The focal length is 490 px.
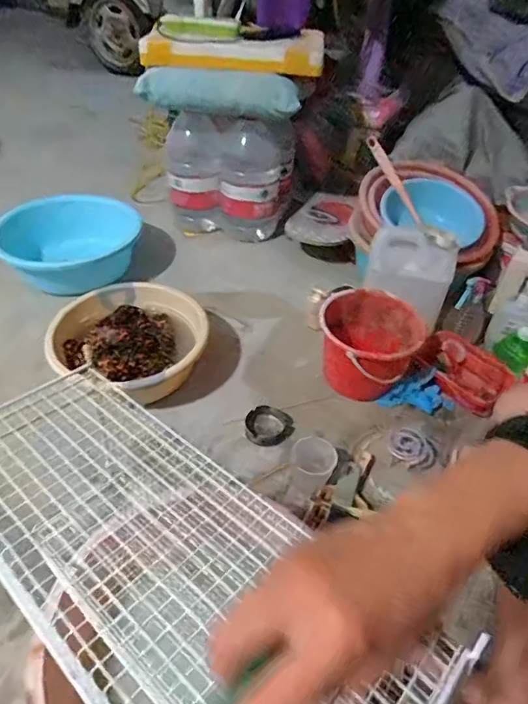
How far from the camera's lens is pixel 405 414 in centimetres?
103.9

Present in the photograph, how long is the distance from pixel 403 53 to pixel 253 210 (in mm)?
759

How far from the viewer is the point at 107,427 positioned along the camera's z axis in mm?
411

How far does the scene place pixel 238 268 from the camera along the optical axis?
1435 millimetres

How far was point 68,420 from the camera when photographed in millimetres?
417

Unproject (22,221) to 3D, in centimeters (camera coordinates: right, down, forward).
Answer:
(-59.3, -32.0, 121.4)

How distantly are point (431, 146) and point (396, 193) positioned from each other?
268mm

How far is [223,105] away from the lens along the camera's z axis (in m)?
1.300

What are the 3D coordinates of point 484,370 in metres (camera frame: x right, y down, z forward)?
(0.478, 0.040, 1.074)

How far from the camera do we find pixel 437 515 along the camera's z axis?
256 mm

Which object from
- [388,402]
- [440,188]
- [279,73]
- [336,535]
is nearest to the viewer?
[336,535]

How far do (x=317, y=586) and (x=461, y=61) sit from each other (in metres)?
1.717

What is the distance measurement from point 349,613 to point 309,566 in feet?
0.088

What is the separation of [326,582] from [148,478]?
18.7 cm

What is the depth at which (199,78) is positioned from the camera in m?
1.238

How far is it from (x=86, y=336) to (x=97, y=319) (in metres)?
0.091

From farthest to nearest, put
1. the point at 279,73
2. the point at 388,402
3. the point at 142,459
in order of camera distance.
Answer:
the point at 279,73, the point at 388,402, the point at 142,459

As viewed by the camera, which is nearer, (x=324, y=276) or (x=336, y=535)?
(x=336, y=535)

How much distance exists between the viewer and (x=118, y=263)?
1.322 metres

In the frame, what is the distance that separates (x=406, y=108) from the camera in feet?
6.490

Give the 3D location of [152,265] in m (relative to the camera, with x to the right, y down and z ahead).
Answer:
(-0.319, -0.248, 1.416)

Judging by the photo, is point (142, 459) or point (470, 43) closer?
point (142, 459)

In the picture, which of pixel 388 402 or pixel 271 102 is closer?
pixel 388 402
